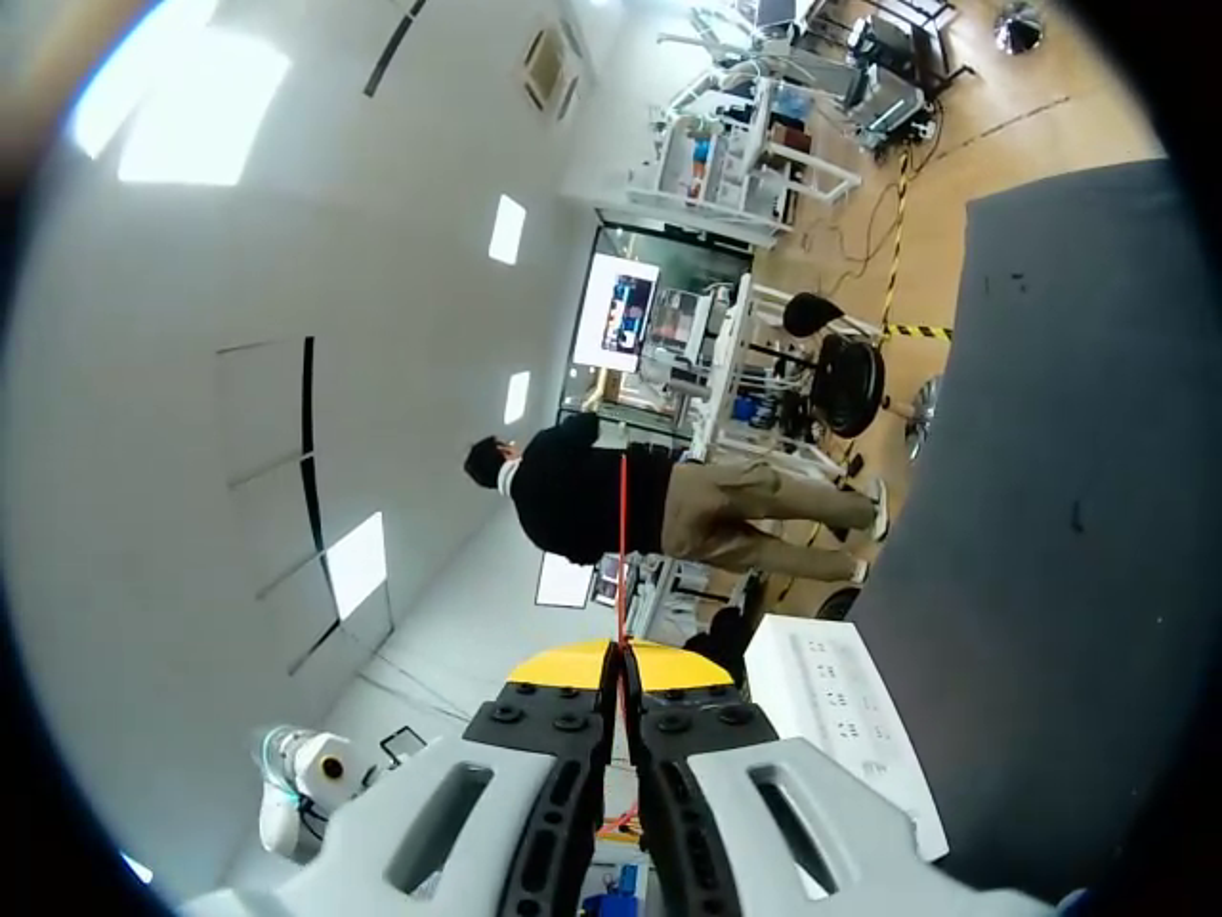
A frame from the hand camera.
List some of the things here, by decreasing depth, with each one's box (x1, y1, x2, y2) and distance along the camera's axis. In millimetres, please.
1. white monitor: [535, 552, 594, 608], 2622 mm
2. white workbench: [626, 558, 678, 638], 2227 mm
3. wall-mounted display screen: [573, 254, 659, 373], 1983 mm
4. white workbench: [689, 273, 842, 480], 1785 mm
5. black office chair: [684, 606, 752, 688], 1770 mm
6. black office chair: [783, 292, 886, 439], 1133 mm
7. white box: [747, 615, 949, 862], 272 mm

